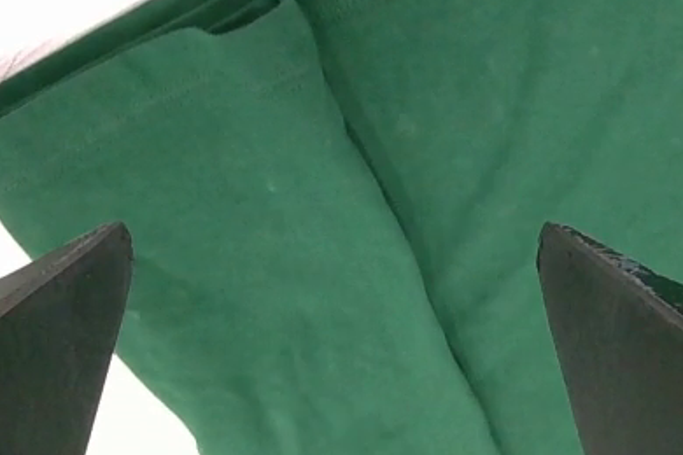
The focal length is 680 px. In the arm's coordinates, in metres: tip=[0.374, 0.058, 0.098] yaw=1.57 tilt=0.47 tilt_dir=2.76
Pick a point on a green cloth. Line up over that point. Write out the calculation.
Green cloth: pixel (606, 18)
Spot straight below the gripper: (273, 109)
Gap right in the image ≈ 0.111 m
Gap up in the image ≈ 0.026 m
Image right, in the arm's axes = (cos(yaw), sin(yaw)) = (cos(1.57), sin(1.57)) = (0.001, 1.000)
Image up, in the arm's axes = (-sin(yaw), cos(yaw)) = (-1.000, 0.001)
Move = gap right × image right + gap up × image up = 0.111 × (0.001, 1.000) + 0.026 × (-1.000, 0.001) = (-0.026, 0.111) m
New position = tip + move = (0.374, 0.058) + (-0.026, 0.111) = (0.348, 0.169) m
Length of the move = √((-0.026)² + 0.111²) = 0.114 m
Already lined up (within 0.02 m)? 0.114 ≥ 0.02, so no
